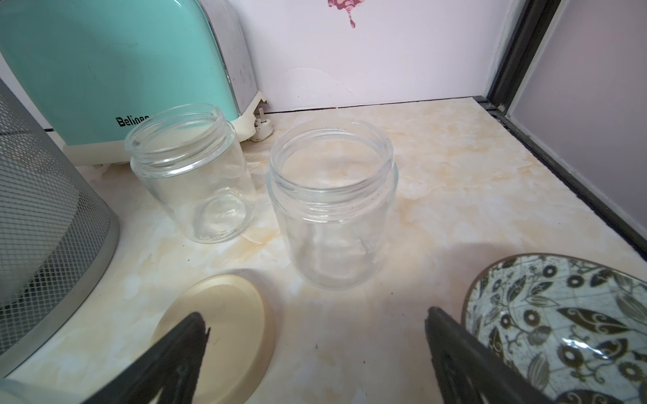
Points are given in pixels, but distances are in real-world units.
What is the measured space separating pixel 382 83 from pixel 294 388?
46.7cm

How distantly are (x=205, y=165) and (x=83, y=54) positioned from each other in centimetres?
22.8

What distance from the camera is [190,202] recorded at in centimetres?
20.1

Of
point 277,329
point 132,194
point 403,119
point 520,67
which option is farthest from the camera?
point 520,67

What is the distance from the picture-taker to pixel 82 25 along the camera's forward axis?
244mm

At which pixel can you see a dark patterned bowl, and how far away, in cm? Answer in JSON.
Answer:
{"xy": [560, 325], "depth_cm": 13.7}

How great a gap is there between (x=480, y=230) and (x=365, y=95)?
1.111 ft

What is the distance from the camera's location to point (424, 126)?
0.350m

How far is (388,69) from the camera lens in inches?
17.20

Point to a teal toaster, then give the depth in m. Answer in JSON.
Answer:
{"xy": [105, 70], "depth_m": 0.267}

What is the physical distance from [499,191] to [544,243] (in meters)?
0.065

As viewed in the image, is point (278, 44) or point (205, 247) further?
point (278, 44)

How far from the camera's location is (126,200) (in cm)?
29.6

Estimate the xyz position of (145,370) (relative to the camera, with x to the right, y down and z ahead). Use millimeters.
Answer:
(-49, 47, 65)

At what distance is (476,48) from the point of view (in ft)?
1.341

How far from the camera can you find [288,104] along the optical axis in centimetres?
47.4

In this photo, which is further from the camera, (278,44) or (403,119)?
(278,44)

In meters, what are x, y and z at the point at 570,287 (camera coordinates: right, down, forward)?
(0.150, 0.051, 0.133)

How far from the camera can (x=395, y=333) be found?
0.163 metres
